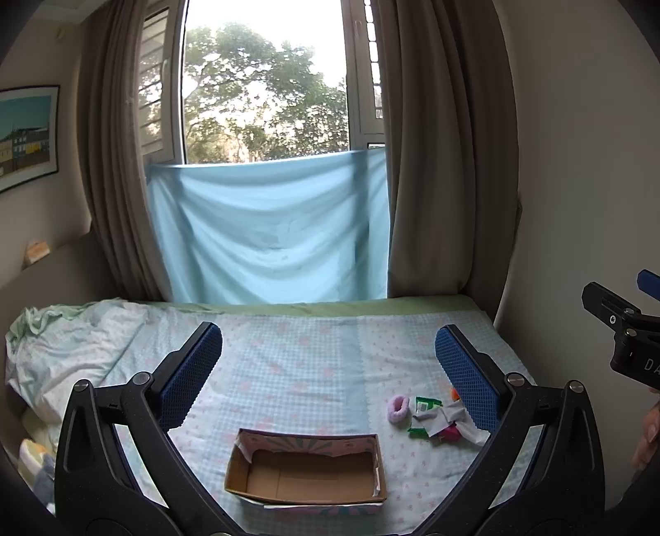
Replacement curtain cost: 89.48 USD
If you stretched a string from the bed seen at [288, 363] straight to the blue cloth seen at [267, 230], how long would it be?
65.5 cm
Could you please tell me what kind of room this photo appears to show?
It appears to be a bedroom with a window.
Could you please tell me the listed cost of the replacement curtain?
89.48 USD
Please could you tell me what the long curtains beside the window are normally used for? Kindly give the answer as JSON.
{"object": "curtains", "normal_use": "covering a window to block light and give privacy"}
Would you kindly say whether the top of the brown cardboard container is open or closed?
The top of the container is open.
